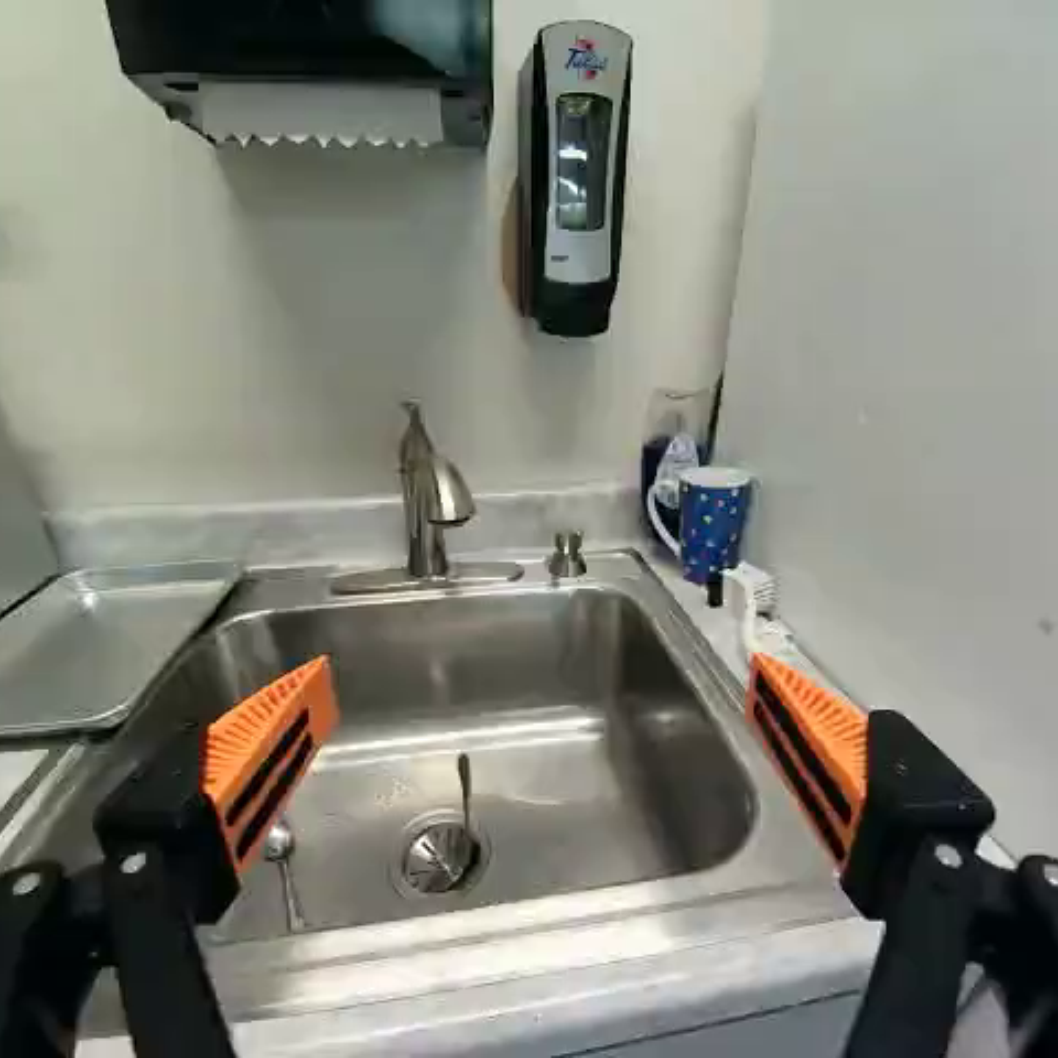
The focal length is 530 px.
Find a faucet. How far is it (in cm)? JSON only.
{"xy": [439, 501], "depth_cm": 48.1}
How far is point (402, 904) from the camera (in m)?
0.550
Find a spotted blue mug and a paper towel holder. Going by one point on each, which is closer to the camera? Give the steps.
Spotted blue mug: pixel (715, 494), depth ≈ 65.1 cm
Paper towel holder: pixel (327, 71), depth ≈ 41.5 cm
Depths: 41.5 < 65.1
Answer: paper towel holder
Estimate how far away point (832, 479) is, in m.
0.523
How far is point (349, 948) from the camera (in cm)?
31.4
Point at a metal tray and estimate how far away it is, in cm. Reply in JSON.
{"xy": [67, 662], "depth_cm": 55.8}
